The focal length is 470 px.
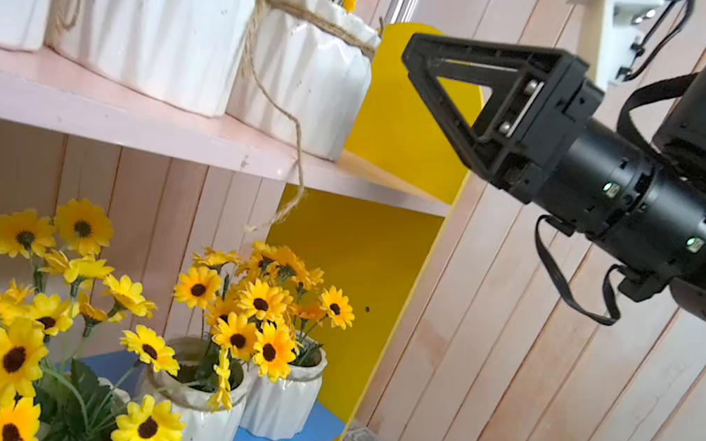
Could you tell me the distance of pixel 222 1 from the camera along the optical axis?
0.23 meters

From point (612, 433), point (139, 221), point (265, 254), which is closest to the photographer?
point (265, 254)

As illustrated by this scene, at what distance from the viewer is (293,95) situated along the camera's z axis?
298 mm

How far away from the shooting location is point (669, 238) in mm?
277

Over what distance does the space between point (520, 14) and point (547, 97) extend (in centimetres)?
62.8

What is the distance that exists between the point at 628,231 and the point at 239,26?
0.24 meters

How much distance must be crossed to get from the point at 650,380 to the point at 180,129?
73.3 cm

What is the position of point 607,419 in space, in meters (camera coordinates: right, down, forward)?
(0.386, 0.284, 0.689)

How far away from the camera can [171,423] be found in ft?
0.84

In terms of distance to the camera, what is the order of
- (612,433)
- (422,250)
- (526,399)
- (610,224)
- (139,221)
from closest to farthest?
(610,224), (422,250), (139,221), (612,433), (526,399)

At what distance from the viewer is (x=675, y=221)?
274 mm

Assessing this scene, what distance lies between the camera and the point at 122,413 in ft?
0.94

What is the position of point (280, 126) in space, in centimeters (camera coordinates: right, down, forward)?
(-4.4, -5.0, 29.1)

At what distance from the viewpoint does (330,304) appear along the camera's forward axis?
0.40m

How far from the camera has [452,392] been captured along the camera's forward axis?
2.643ft

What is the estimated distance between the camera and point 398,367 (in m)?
0.86

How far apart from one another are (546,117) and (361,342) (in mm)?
334

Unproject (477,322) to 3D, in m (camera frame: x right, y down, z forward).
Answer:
(0.212, 0.167, 0.795)

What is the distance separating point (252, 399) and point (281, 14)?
0.31m

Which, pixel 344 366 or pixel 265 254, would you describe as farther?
pixel 344 366

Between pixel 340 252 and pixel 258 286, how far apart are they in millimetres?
188

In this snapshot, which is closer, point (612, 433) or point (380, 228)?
point (380, 228)
